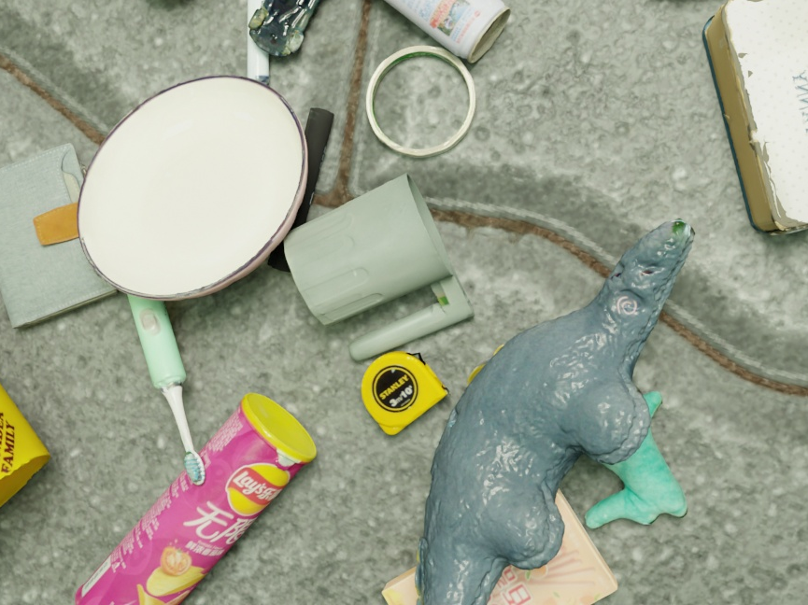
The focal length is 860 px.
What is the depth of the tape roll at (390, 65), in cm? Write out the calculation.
Opposite edges: (420, 44), (420, 158)
Actual size ≈ 8.9 cm
Apparent size = 158 - 44 = 114 px
Depth = focal length * actual size / apparent size = 860 * 8.9 / 114 = 67.1 cm
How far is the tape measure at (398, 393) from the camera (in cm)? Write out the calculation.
Opposite edges: (368, 413), (429, 366)
Actual size ≈ 5.9 cm
Apparent size = sqrt((429 - 368)^2 + (413 - 366)^2) = 77 px
Depth = focal length * actual size / apparent size = 860 * 5.9 / 77 = 65.9 cm
